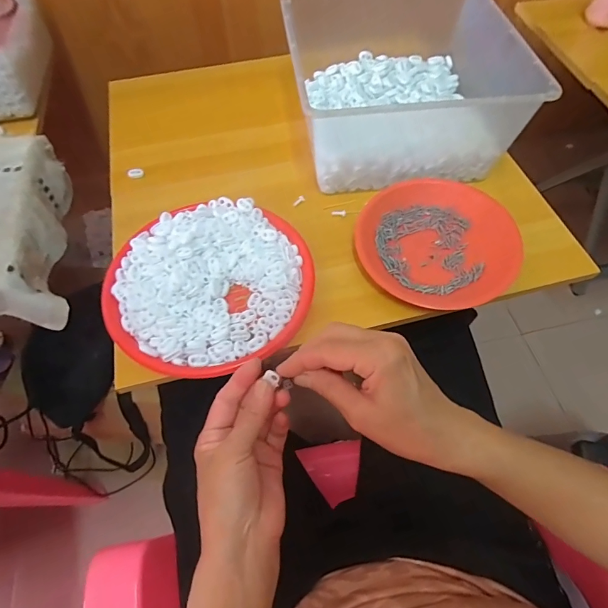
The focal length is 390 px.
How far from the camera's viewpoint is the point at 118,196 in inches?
21.81

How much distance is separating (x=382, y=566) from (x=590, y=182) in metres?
1.301

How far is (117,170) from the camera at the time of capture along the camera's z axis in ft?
1.884

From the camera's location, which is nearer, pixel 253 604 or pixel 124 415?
pixel 253 604

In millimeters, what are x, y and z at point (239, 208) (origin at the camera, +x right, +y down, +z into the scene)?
(-82, -122, 496)

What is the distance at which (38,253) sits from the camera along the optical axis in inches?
21.59

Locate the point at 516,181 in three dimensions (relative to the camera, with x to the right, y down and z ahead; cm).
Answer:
(30.5, -17.6, 56.1)

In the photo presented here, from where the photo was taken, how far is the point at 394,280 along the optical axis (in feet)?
1.560

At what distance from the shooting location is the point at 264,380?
30.3 centimetres

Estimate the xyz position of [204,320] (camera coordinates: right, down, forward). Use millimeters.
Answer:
(-112, 19, 437)

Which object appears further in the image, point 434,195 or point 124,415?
point 124,415

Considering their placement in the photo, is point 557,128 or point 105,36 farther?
point 557,128

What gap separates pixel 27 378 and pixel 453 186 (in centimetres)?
72.7

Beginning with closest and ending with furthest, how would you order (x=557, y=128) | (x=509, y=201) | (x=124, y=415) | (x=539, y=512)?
(x=539, y=512), (x=509, y=201), (x=124, y=415), (x=557, y=128)

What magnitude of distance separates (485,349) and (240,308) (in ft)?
2.496

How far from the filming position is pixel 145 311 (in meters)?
0.431

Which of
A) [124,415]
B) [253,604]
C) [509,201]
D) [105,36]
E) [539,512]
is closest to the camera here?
[253,604]

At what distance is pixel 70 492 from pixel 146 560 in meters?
0.522

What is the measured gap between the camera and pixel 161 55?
2.663 ft

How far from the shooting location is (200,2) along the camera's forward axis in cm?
76.4

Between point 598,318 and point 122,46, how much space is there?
1.268 meters

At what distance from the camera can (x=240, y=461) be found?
10.86 inches

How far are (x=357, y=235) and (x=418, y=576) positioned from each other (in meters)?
0.353
